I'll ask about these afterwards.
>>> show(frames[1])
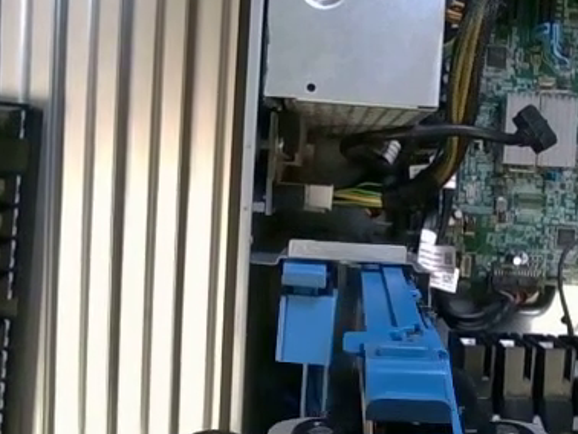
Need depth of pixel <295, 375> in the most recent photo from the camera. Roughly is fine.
263 mm.
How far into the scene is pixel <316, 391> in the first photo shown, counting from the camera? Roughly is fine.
261 mm.
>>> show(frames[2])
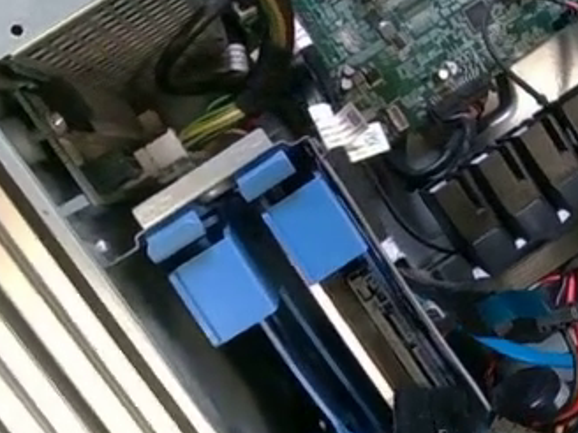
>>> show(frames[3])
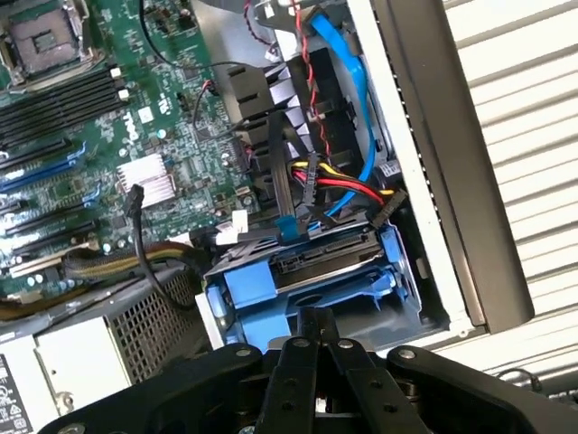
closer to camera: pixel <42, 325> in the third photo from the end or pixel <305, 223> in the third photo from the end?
Pixel <305, 223> in the third photo from the end.
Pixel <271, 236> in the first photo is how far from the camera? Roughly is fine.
250 mm.
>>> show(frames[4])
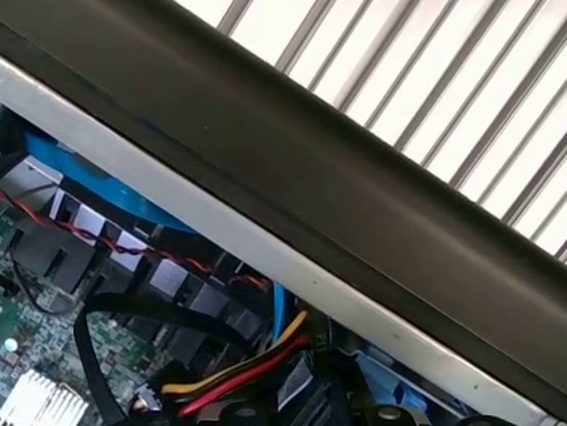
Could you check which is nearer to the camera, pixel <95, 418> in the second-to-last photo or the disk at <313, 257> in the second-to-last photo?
Pixel <95, 418> in the second-to-last photo.
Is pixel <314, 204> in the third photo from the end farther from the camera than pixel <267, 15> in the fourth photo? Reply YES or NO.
NO.
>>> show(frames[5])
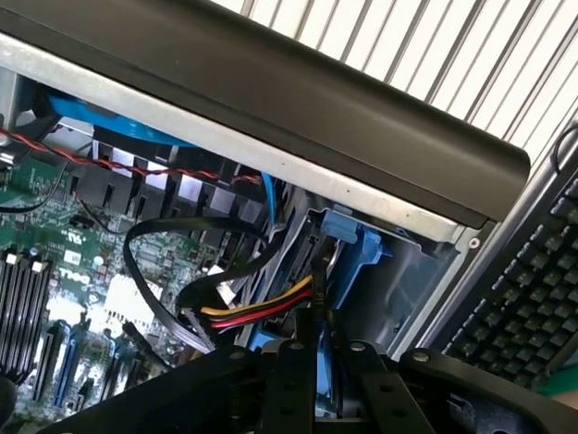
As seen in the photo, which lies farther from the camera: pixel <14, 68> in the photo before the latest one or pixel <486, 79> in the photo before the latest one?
Pixel <486, 79> in the photo before the latest one.
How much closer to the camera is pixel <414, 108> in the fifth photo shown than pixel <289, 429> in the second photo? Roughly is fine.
121 mm.
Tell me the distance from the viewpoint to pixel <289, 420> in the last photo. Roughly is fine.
72 mm.
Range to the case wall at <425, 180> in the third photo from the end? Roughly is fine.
186 mm.
